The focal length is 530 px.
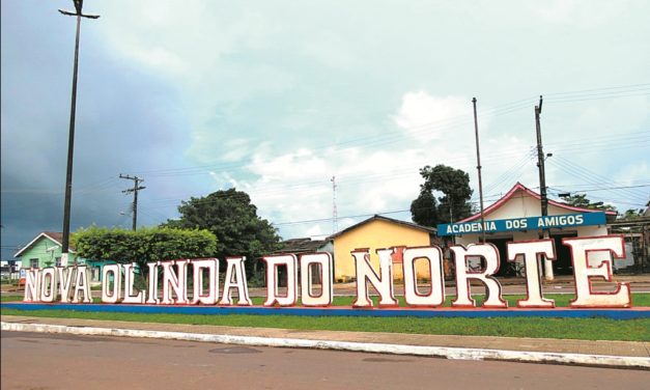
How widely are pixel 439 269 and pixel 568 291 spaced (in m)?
10.4

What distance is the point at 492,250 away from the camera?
15.5 metres

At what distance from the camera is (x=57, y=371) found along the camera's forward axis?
8.41m

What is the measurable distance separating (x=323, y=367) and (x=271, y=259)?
10.3 metres

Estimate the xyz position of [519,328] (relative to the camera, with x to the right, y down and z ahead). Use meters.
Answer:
(4.59, 3.14, 12.48)

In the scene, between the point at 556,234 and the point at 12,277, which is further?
the point at 12,277

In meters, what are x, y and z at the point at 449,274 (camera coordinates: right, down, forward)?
(9.37, 5.97, 39.88)

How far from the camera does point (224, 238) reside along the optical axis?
4134cm

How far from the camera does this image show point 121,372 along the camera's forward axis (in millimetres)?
8500

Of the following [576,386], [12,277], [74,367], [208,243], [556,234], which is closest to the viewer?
[576,386]

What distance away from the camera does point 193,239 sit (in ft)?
99.1

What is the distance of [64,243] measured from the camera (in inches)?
896

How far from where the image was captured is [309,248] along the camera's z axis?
50.2 metres

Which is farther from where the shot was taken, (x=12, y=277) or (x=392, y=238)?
(x=12, y=277)

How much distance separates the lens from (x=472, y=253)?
15.8 m

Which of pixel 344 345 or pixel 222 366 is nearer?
pixel 222 366

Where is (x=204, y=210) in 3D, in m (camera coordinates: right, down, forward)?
(-9.61, 1.20, 42.31)

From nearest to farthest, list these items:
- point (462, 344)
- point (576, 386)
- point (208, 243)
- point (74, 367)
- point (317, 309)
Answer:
point (576, 386), point (74, 367), point (462, 344), point (317, 309), point (208, 243)

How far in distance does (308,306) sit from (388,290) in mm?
2878

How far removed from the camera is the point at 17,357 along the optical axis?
3.50 meters

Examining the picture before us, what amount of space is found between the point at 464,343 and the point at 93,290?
33.8 meters

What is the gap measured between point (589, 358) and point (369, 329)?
574 cm

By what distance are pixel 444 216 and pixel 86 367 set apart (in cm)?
4413
